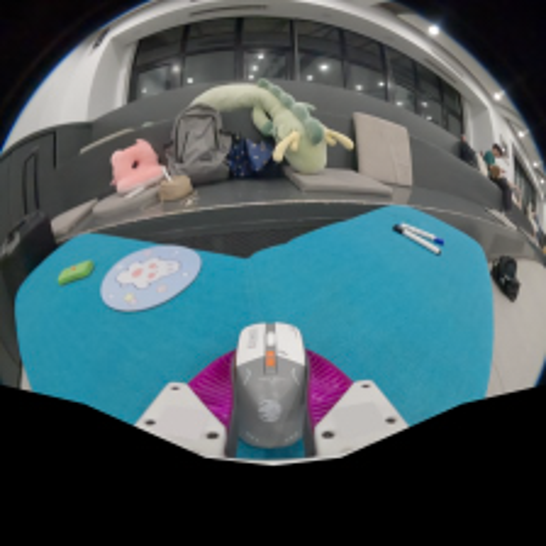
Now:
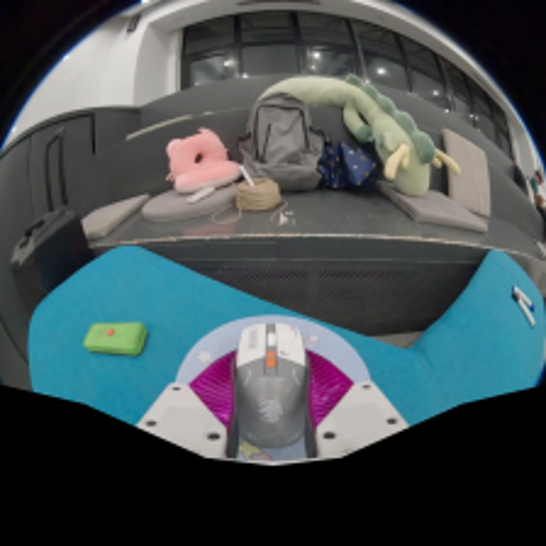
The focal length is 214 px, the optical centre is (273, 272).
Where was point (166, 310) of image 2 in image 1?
[105, 257]
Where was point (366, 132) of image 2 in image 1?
[268, 127]
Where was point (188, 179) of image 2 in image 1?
[126, 182]
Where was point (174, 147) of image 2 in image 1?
[116, 157]
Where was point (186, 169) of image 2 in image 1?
[125, 174]
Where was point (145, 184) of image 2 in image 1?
[94, 190]
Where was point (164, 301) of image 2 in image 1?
[105, 253]
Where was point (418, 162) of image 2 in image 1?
[309, 144]
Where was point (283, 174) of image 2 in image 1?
[196, 170]
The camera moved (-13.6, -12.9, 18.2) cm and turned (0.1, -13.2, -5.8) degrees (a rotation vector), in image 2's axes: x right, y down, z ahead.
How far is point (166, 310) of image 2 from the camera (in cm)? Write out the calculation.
Match in image 1: (105, 257)
Lens distortion: too large to triangulate
Depth by eye ≈ 29.1 cm
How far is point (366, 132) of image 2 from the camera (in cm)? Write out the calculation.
Match in image 1: (268, 127)
Lens distortion: too large to triangulate
Depth by eye ≈ 69.3 cm
